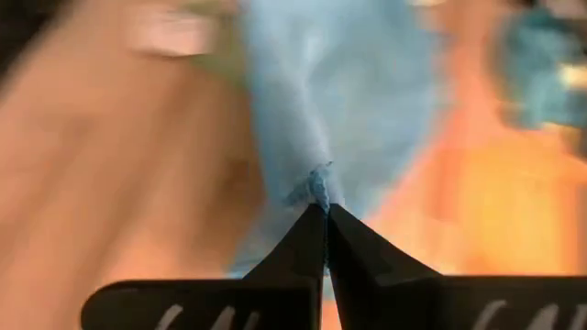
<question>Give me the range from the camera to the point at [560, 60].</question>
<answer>~552 millimetres.</answer>
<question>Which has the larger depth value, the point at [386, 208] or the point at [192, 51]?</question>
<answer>The point at [386, 208].</answer>
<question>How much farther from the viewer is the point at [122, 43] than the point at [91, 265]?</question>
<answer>~29 millimetres.</answer>
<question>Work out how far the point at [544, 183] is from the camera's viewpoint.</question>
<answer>~472 millimetres.</answer>
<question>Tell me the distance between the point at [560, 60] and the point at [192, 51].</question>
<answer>~664 millimetres.</answer>
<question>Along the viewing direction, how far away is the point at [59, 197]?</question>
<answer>~176 millimetres.</answer>
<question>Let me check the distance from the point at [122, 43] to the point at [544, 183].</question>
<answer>~589 millimetres.</answer>
